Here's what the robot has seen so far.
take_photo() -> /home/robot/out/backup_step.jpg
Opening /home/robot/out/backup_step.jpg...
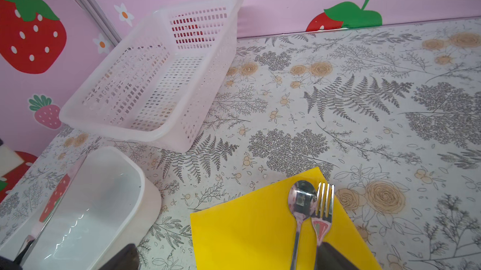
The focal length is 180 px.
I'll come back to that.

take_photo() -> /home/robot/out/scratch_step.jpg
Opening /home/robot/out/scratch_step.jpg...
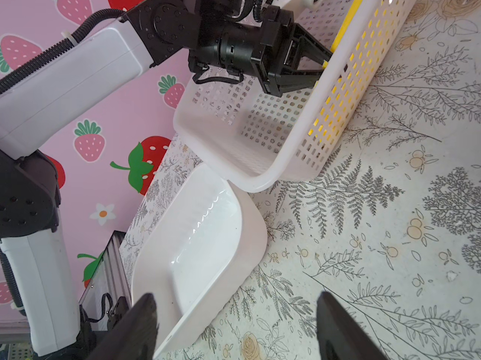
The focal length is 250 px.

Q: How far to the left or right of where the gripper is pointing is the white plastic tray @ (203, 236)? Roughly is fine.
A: 0.05 m left
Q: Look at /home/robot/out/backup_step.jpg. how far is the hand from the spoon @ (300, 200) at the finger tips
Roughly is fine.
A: roughly 0.16 m
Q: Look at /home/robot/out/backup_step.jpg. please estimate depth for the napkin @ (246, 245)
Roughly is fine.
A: roughly 0.23 m
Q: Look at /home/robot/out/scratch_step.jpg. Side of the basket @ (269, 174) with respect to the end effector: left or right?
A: right
